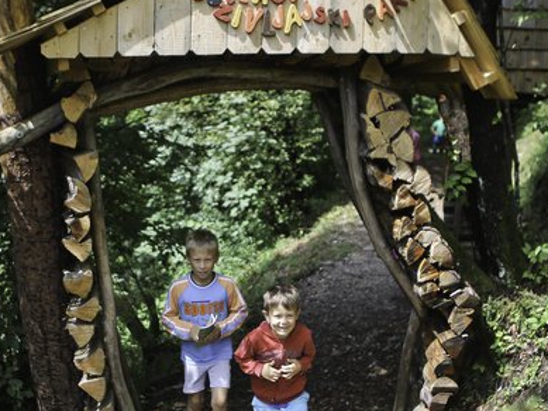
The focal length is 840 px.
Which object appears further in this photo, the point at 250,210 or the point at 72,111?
the point at 250,210

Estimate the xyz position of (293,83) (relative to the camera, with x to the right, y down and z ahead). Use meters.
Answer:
(0.14, -0.88, 6.13)

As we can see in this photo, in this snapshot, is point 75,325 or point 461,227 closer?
point 75,325

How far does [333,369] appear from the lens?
7.78 m

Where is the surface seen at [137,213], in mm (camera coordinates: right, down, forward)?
(-1284, 73, 7851)

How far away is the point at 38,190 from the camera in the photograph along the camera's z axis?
5599mm

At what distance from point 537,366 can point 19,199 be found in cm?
365

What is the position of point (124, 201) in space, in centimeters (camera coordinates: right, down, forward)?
(-136, -3, 764)

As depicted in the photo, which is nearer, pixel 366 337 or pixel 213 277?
pixel 213 277

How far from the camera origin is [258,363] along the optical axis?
17.7ft

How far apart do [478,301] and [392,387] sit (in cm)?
173

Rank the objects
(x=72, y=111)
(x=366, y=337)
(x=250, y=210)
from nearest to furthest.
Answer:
(x=72, y=111) < (x=366, y=337) < (x=250, y=210)

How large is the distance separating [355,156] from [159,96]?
4.77ft

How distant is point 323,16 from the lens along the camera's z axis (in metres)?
5.52

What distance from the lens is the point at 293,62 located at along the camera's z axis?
609 cm

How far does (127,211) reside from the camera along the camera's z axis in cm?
769

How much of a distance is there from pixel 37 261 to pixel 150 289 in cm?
404

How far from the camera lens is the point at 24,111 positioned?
553 cm

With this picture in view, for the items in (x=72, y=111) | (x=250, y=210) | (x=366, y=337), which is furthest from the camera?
(x=250, y=210)

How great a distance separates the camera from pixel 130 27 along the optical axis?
5.31m

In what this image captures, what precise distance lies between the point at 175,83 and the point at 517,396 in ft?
10.5

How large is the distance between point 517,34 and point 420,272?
514cm

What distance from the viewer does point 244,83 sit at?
6.03m
